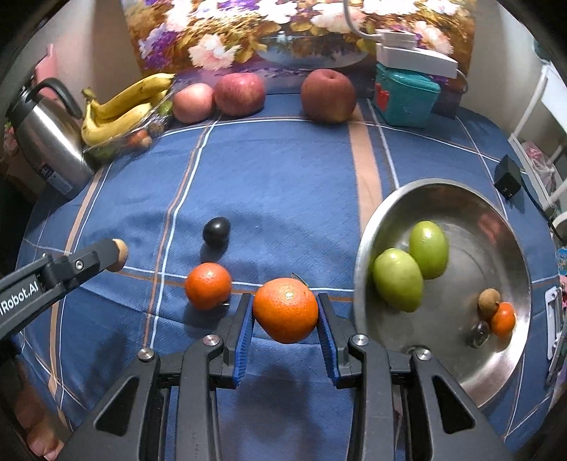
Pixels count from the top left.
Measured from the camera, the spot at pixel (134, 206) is 8.9 inches away.
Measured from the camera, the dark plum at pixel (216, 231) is 7.0 inches away.
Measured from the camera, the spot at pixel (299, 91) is 11.3 inches away.
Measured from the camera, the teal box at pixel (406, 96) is 7.7 inches away.
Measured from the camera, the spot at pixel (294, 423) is 5.1 inches away.
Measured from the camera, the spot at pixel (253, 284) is 7.0 inches away.
